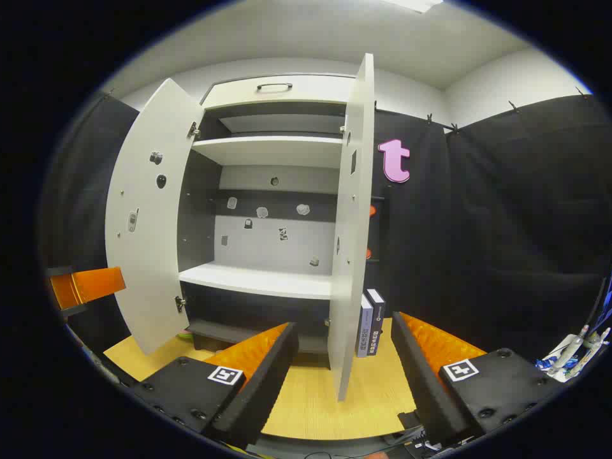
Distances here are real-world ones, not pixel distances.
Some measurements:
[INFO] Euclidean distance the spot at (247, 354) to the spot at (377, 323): 64.5 cm.
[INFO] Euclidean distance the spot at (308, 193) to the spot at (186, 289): 58.7 cm.
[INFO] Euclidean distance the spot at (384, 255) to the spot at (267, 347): 96.1 cm.
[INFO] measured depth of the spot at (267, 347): 10.5 cm.
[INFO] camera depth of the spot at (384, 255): 96.7 cm.
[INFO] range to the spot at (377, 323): 60.1 cm.
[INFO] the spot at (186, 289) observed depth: 57.6 cm.
